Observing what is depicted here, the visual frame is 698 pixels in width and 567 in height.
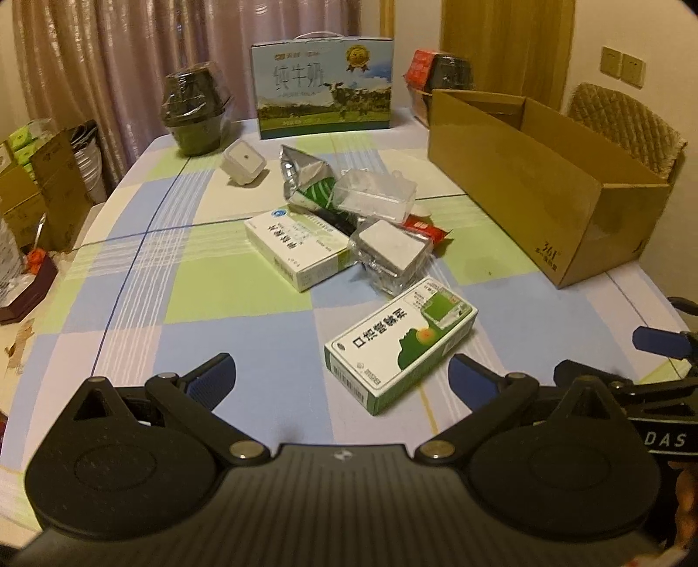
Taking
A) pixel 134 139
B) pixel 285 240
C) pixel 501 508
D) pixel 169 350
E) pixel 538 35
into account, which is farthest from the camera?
pixel 134 139

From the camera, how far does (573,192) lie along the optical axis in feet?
0.813

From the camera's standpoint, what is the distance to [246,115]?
55.67 inches

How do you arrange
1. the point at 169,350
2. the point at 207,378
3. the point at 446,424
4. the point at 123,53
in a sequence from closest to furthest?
the point at 207,378 → the point at 446,424 → the point at 169,350 → the point at 123,53

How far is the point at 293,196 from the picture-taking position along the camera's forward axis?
350 mm

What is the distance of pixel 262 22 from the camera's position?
3.649 feet

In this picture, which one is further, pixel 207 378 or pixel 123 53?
pixel 123 53

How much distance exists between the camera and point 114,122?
1.161 meters

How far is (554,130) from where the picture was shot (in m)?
0.441

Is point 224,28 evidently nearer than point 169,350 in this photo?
No

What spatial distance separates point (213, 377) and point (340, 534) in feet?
0.316

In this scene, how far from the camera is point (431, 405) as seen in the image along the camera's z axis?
0.220m

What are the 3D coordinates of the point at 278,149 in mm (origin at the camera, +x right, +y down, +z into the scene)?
(-121, -238, 565)

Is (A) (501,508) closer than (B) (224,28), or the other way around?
(A) (501,508)

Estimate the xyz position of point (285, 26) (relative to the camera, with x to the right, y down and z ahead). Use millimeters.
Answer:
(-266, -1142, 1140)

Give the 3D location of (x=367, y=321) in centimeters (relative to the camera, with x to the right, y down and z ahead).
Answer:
(1.8, 3.3, 24.2)

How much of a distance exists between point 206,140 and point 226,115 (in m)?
0.069

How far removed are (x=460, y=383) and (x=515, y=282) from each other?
231 millimetres

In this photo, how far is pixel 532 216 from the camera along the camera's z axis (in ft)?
1.044

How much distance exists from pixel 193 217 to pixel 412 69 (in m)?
0.564

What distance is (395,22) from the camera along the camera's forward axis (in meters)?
0.857

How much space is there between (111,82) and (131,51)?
178 millimetres

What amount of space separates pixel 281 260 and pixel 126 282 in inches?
7.70
